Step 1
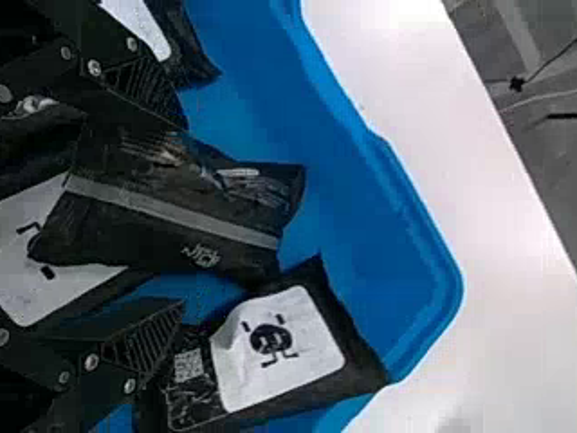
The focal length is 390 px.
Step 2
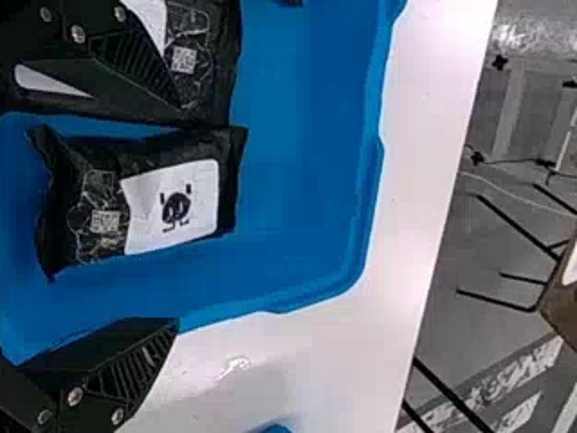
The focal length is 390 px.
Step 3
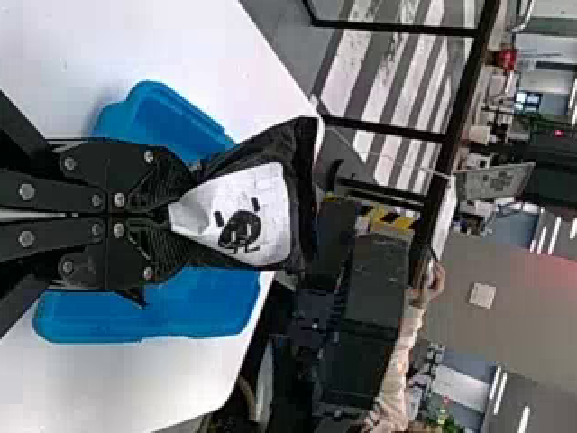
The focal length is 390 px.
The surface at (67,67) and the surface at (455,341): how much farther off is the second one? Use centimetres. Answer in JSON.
{"estimate_cm": 182.8}
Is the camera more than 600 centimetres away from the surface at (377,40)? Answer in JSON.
{"estimate": false}
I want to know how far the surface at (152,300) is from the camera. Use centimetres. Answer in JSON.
{"estimate_cm": 49.1}
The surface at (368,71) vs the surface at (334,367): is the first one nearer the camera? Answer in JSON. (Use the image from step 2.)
{"estimate": true}
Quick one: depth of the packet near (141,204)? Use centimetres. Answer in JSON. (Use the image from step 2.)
{"estimate_cm": 22.3}
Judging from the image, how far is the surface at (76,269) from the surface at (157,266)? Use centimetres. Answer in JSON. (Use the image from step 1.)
{"estimate_cm": 3.8}
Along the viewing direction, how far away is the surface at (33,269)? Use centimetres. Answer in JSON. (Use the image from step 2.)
{"estimate_cm": 25.0}
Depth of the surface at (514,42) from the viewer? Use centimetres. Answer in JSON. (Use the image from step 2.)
{"estimate_cm": 154.3}
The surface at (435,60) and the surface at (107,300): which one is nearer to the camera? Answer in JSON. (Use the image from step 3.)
{"estimate": "surface at (107,300)"}
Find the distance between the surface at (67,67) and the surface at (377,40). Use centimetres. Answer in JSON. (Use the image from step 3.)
{"estimate_cm": 298.1}
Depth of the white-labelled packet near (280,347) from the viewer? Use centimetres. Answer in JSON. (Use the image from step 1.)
{"estimate_cm": 20.8}
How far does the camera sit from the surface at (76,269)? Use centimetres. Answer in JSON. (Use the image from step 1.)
{"estimate_cm": 20.3}
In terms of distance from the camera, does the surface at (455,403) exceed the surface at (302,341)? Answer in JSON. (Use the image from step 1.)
{"estimate": true}
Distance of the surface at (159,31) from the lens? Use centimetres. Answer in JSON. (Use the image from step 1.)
{"estimate_cm": 22.0}
